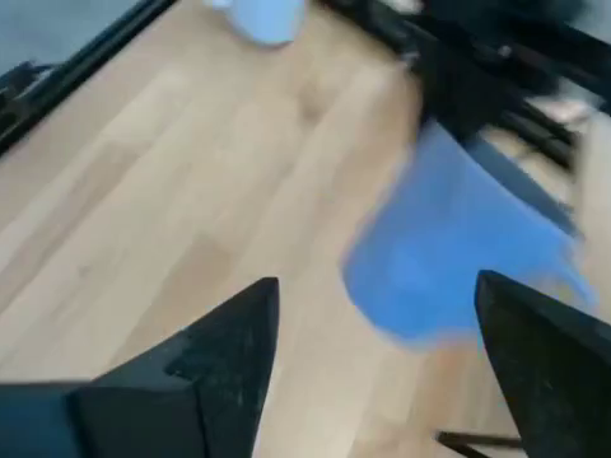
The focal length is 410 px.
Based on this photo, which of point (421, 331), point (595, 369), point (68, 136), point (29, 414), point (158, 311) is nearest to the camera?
point (29, 414)

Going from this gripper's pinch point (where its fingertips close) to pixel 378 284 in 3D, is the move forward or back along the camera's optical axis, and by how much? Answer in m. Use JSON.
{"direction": "forward", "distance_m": 0.104}

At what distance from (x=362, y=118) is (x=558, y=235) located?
43.6 centimetres

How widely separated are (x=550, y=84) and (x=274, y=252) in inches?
12.83

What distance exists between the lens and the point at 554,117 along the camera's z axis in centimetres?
68.0

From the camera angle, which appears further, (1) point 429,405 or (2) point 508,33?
(1) point 429,405

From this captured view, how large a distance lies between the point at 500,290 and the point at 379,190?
0.442 m

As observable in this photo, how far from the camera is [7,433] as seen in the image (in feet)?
0.126

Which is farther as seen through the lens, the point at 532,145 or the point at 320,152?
the point at 532,145

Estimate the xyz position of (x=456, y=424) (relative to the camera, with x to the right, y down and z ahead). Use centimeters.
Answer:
(16.4, 21.3, 43.8)

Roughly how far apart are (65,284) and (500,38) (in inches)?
15.14

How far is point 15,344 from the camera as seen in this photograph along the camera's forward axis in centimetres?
35.1

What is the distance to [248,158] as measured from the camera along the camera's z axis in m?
0.485

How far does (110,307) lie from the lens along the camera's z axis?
0.382m

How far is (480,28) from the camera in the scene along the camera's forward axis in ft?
0.600

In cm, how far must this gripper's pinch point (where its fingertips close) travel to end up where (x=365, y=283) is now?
11.4

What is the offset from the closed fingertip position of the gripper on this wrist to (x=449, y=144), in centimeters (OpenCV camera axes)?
(4.9, -5.7, 7.9)

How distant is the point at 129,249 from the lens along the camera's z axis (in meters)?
0.406

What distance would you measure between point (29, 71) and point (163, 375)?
18.28 inches

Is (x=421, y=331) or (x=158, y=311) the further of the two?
(x=158, y=311)

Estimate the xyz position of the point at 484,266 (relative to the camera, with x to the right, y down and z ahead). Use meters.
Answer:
(0.078, 0.016, 0.174)

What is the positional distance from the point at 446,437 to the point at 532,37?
39.9 cm

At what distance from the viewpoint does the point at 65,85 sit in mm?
447

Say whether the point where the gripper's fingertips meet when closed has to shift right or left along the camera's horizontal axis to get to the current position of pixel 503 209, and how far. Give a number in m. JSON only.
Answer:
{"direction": "right", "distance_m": 0.062}

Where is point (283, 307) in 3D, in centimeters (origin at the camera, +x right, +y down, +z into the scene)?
(-2.2, 8.1, 43.0)

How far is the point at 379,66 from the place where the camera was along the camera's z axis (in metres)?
0.615

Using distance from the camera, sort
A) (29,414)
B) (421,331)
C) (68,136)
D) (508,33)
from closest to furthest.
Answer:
(29,414) → (508,33) → (421,331) → (68,136)
